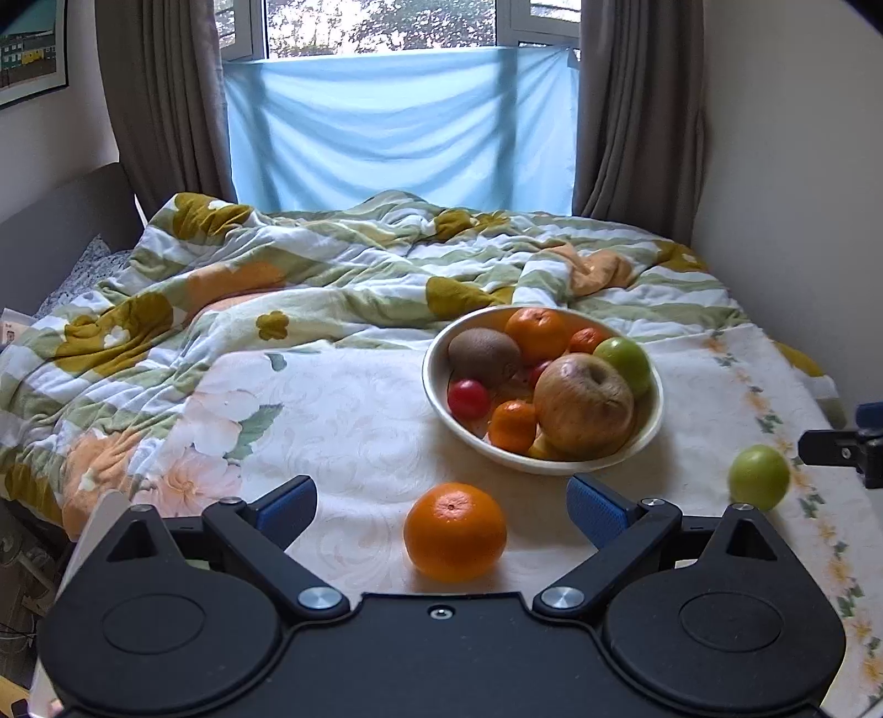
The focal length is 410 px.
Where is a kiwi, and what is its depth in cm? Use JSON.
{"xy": [483, 353], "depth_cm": 32.0}
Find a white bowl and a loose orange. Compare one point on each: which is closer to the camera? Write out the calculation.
White bowl: at (435, 353), depth ≈ 33.3 cm
Loose orange: at (455, 531), depth ≈ 20.4 cm
Compare the depths: 20.4 < 33.3
Closer to the camera: loose orange
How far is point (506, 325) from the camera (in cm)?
35.6
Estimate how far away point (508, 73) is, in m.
1.113
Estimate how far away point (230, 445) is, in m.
0.302
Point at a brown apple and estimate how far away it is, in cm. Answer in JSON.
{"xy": [584, 406], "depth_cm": 24.5}
